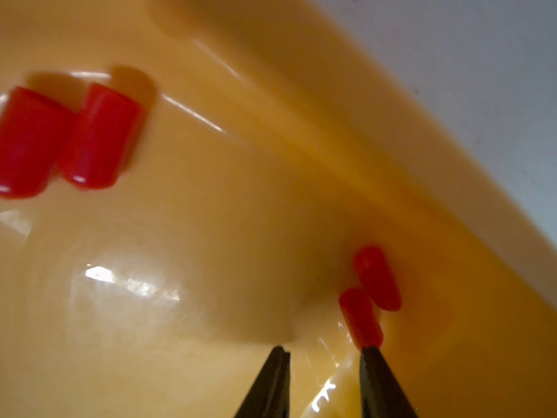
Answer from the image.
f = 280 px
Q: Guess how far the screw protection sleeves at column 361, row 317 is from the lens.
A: The screw protection sleeves at column 361, row 317 sits about 10 cm away.
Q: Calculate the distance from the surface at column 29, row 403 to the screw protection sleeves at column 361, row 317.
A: Estimated: 11 cm.
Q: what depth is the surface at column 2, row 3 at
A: Its depth is about 7 cm.
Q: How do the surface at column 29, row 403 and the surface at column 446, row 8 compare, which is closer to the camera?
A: The closer one is the surface at column 446, row 8.
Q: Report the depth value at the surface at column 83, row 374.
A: Somewhere near 10 cm.
